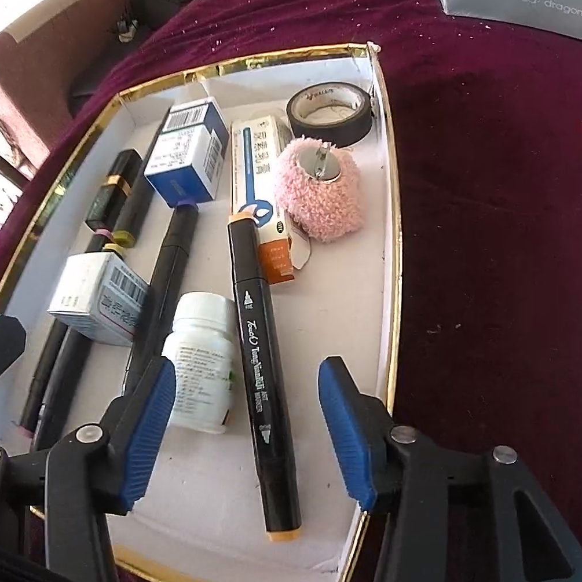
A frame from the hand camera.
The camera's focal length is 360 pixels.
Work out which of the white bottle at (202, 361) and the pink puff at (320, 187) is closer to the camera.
the white bottle

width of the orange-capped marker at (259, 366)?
roughly 1.5 centimetres

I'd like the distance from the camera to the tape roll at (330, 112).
roughly 23.2 centimetres

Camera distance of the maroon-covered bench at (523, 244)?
roughly 14.4 centimetres

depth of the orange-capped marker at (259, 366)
roughly 13.7 centimetres

